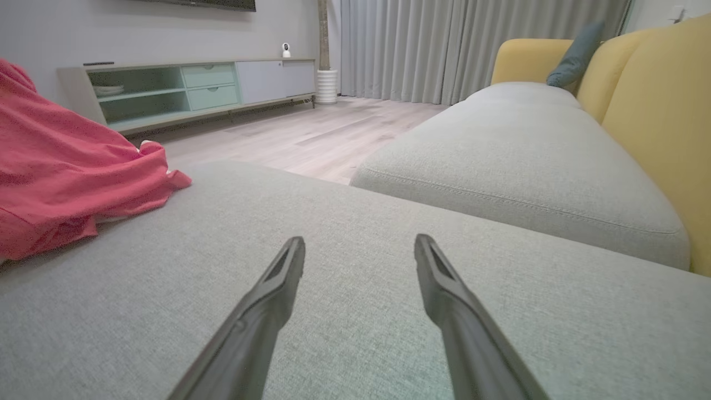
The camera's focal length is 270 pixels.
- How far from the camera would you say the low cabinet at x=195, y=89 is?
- Maybe 1933 millimeters.
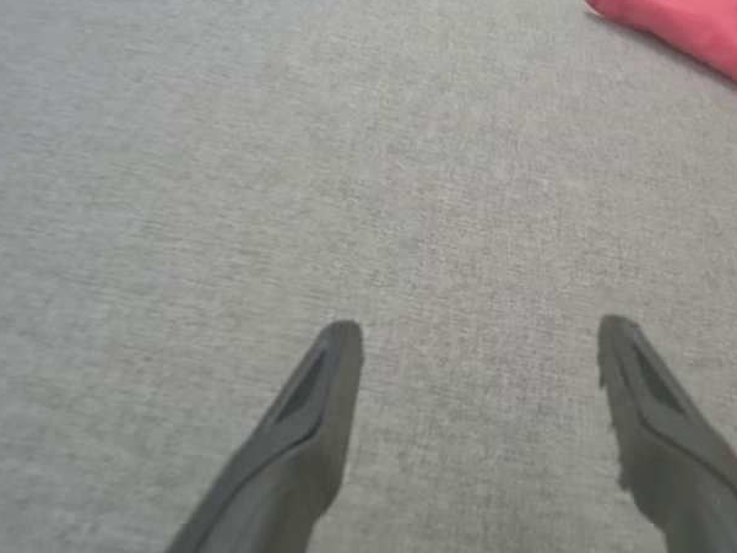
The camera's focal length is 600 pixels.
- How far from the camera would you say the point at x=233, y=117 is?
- Maybe 190 millimeters.
